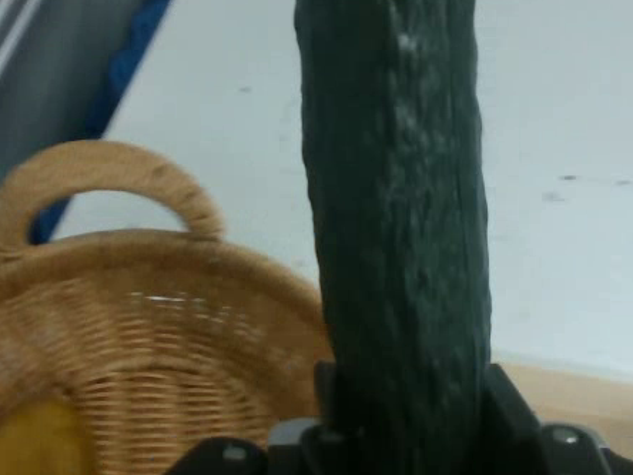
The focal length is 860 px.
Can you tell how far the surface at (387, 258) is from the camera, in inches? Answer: 5.7 in
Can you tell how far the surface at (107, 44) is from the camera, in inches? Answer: 28.1 in
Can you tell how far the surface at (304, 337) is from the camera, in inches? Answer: 16.2 in
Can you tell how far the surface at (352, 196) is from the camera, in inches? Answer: 5.7 in
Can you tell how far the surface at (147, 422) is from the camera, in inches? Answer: 16.5 in
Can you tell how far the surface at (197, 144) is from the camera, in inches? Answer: 20.7 in
